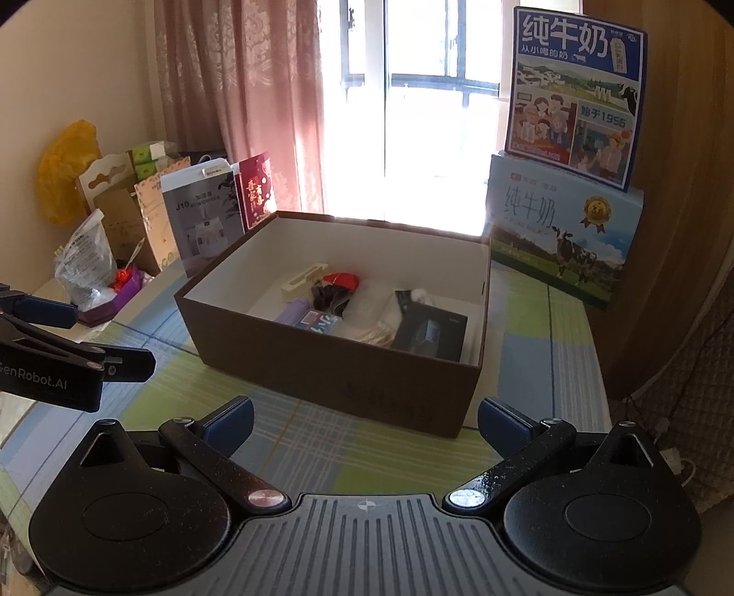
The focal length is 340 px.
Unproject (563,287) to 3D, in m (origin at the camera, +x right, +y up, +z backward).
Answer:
(0.352, 0.054, -0.541)

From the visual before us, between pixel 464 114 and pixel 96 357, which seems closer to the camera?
pixel 96 357

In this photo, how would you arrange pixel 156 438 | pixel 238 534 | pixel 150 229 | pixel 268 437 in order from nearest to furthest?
pixel 238 534 → pixel 156 438 → pixel 268 437 → pixel 150 229

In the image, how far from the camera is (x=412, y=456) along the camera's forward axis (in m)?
0.338

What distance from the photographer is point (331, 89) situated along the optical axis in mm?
1334

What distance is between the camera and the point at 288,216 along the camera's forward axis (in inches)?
21.06

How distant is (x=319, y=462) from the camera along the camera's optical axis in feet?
1.098

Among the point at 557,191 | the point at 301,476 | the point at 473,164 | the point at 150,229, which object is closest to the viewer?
the point at 301,476

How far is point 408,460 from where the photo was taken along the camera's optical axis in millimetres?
335

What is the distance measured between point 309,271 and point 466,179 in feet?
4.494

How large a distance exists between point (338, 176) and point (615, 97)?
143.7cm

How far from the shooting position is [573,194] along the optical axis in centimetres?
45.0

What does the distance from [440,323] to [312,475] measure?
0.231 meters

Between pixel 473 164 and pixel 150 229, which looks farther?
pixel 473 164

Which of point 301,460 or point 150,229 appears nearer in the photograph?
point 301,460

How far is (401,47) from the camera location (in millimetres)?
1767

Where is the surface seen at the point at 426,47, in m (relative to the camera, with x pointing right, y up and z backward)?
(0.404, 1.813, -1.755)

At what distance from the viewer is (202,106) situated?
146.1 cm

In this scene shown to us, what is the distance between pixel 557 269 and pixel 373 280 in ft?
1.072

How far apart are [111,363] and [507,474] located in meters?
0.177

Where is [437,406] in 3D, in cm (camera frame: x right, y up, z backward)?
(6.8, -8.6, -31.8)

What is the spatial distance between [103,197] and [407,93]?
65.78 inches

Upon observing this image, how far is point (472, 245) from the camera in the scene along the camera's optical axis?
1.508 ft
